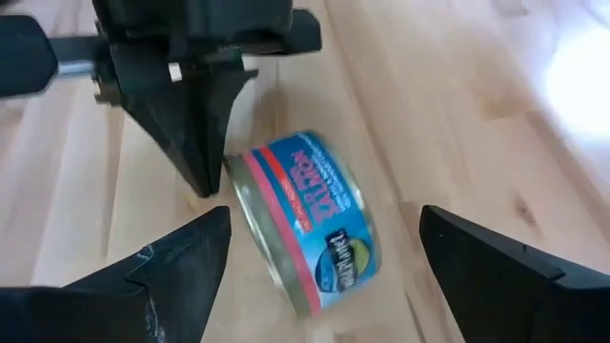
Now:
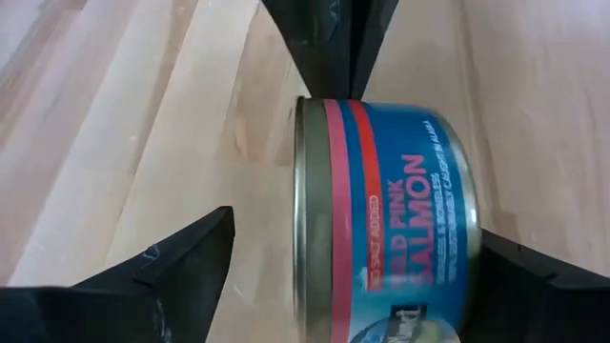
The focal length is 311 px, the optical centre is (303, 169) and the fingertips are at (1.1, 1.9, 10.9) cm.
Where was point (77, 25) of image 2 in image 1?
[19, 137]
